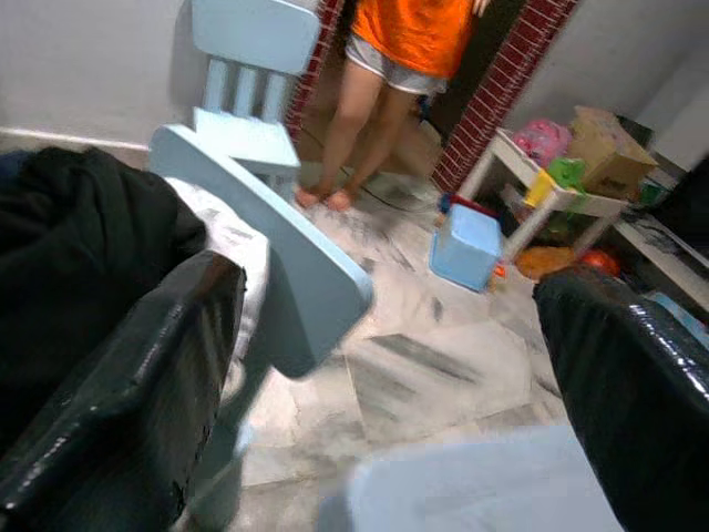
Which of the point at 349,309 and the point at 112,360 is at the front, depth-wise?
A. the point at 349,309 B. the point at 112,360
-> B. the point at 112,360
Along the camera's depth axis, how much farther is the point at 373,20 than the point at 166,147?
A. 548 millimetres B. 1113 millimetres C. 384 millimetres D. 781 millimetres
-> D. 781 millimetres
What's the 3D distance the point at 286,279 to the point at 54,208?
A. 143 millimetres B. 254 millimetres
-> B. 254 millimetres
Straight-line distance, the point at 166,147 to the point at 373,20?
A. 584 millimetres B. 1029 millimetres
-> B. 1029 millimetres
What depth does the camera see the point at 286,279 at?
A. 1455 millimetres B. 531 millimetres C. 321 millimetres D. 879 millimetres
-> B. 531 millimetres
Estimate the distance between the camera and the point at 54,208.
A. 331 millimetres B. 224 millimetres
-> A. 331 millimetres
